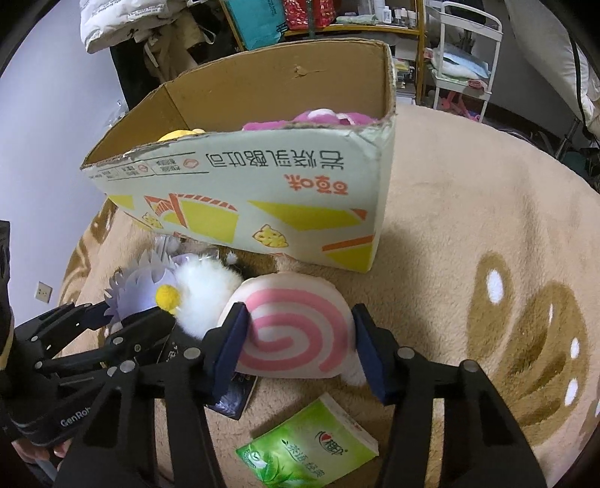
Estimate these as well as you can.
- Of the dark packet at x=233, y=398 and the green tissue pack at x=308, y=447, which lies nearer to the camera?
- Looks like the green tissue pack.
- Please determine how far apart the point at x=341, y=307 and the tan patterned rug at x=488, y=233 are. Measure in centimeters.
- 15.3 centimeters or so.
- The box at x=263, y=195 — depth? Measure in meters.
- The box at x=263, y=195 sits about 0.103 meters away.
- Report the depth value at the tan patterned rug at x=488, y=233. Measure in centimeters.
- About 14.9 centimeters.
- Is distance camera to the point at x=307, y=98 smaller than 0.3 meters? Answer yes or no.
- Yes.
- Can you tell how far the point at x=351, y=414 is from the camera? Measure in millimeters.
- It's about 121 millimeters away.
